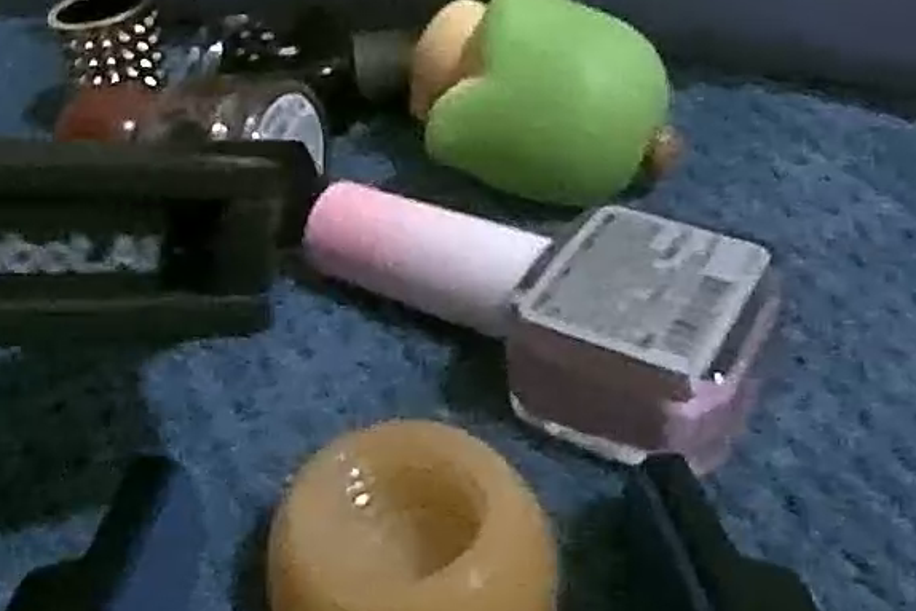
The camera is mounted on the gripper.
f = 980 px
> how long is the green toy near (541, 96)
5.1 centimetres
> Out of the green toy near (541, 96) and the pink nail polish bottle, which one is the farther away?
the green toy
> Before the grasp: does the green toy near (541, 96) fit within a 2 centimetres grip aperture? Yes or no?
no
